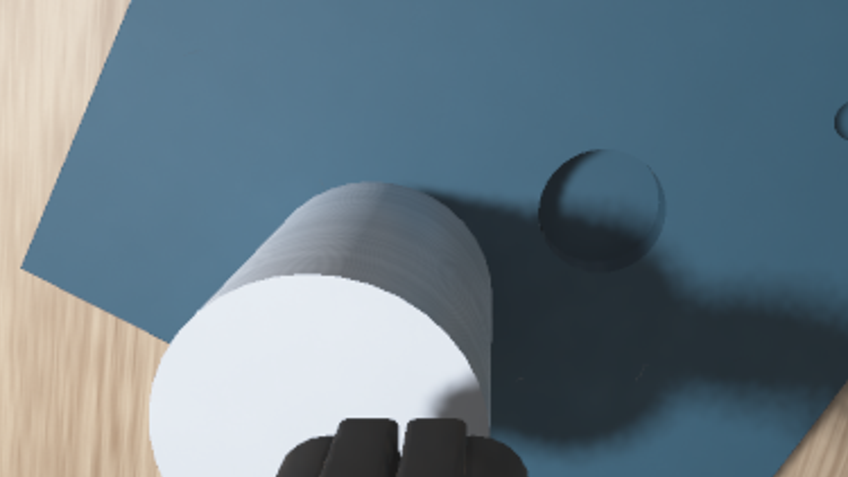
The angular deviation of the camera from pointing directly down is 16 degrees.
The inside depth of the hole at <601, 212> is 9 mm.
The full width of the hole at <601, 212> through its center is 28 mm.
